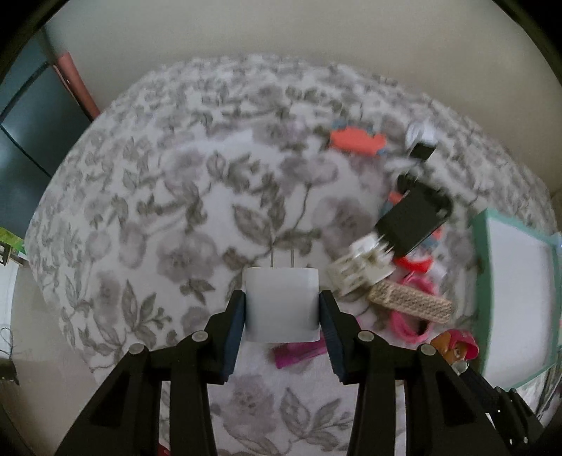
Checking the point at (x=321, y=269) against the point at (x=380, y=159), the one with less depth is the point at (x=321, y=269).
Of the white wall charger at (x=281, y=301) and the floral cloth at (x=158, y=210), nearest the camera position is the white wall charger.
Measured from the camera, the point at (x=259, y=224) is twenty-one centimetres away.
Seen from the camera, the point at (x=440, y=258) lies at a depth of nineteen centimetres.
